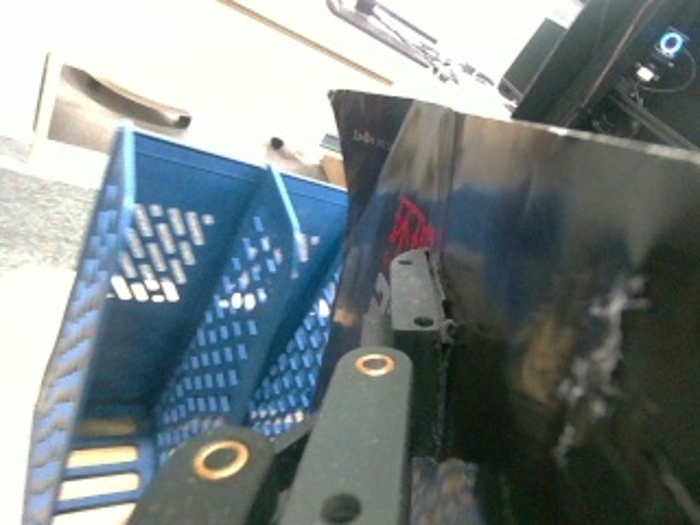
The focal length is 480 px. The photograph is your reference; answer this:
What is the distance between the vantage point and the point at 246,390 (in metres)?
0.280

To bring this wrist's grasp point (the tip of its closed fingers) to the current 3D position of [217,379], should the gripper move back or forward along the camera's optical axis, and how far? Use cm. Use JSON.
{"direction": "forward", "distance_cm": 20.8}

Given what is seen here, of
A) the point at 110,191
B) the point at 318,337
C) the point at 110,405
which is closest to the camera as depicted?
the point at 110,191

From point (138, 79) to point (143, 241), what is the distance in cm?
133.7

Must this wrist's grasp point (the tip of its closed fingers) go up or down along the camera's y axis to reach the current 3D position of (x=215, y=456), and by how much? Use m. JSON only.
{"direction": "down", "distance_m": 0.017}

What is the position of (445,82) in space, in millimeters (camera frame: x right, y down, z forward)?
(374, -705, 1818)

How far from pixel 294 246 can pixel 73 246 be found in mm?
1314

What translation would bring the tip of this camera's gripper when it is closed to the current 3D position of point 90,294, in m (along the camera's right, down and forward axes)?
(-0.153, 0.010, 0.143)

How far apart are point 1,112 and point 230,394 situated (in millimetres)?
1498

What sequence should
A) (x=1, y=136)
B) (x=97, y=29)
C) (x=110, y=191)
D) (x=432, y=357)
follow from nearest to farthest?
(x=432, y=357) → (x=110, y=191) → (x=97, y=29) → (x=1, y=136)

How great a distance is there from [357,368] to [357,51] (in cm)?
166.8

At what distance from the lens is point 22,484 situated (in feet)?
1.173

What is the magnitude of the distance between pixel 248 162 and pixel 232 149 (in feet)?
6.266

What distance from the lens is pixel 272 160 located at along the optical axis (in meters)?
2.233

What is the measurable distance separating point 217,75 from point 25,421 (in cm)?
131.7

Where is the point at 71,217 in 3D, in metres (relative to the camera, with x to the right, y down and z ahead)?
(-0.793, -0.128, 1.423)

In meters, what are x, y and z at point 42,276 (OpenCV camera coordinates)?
(-0.297, 0.014, 0.486)

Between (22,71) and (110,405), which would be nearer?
(110,405)

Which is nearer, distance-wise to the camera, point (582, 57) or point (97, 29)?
point (97, 29)

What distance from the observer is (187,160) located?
0.937 feet

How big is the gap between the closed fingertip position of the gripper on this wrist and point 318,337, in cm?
27.8

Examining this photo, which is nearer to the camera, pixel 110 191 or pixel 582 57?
pixel 110 191

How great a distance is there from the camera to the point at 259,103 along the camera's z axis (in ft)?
5.237

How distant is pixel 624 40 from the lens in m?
1.391

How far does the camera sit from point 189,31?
4.532ft

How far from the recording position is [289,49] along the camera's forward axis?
1.489 m

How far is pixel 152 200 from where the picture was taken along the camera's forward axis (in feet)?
0.976
